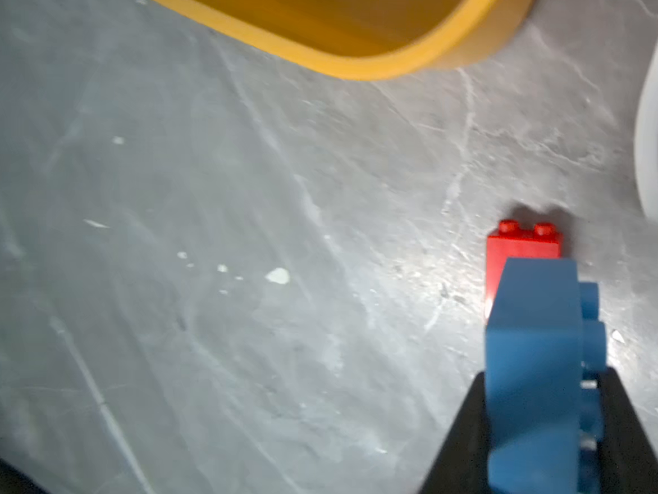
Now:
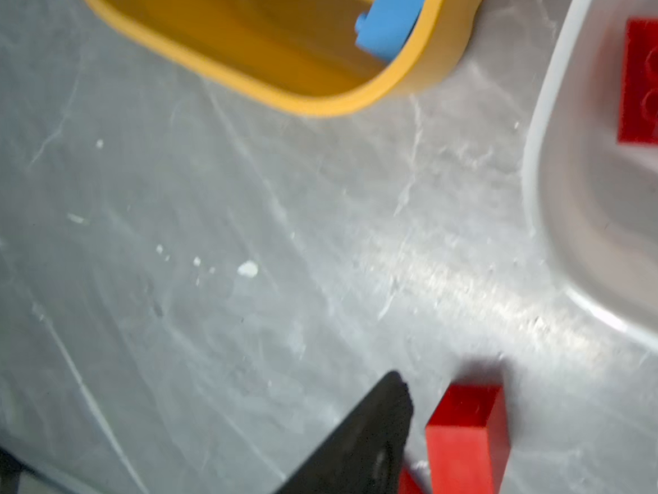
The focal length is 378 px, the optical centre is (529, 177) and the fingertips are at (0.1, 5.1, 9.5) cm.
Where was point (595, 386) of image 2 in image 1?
out of view
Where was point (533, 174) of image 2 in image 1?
[653, 153]
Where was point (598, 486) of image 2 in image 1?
out of view
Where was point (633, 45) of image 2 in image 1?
out of view
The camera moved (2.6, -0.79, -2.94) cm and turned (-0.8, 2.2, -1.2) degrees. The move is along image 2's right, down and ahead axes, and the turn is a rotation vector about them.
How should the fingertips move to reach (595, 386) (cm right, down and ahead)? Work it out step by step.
In image 1: out of view, so can't triangulate
Depth by eye ≈ 19.9 cm
Right of the camera ≈ 3.5 cm
Down from the camera ≈ 10.3 cm
From the fingertips = (right, down, depth) - fingertips = (3.5, 10.3, 19.9) - (0.1, 5.1, 9.5) = (3.4, 5.2, 10.4) cm
Would the fingertips close on that exact spot? no
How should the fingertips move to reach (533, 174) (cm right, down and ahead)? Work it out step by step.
In image 1: (653, 153)
Lens distortion: small
Corrected for the turn = (653, 153) rotated by (0.8, -2.2, 1.2) degrees = (638, 150)
Shift in x = 638 - 533 = 105 px
Pixels from centre = 638 - 529 = 109 px
Depth = (focal length * move right - pixels from centre * move ahead) / shift = (378 * 2.6 - 109 * (-2.94)) / 105 = (982.8 - (-320.46)) / 105 = 1303.26 / 105 = 12.4 cm
Right of the camera = (x - centre x) * depth / focal length = (533 - 529) * 12.4 / 378 = 0.1 cm
Down from the camera = (y - centre y) * depth / focal length = (174 - 177) * 12.4 / 378 = -0.1 cm
From the fingertips = (right, down, depth) - fingertips = (0.1, -0.1, 12.4) - (0.1, 5.1, 9.5) = (0.0, -5.2, 2.9) cm
Would the fingertips close on that exact spot? no
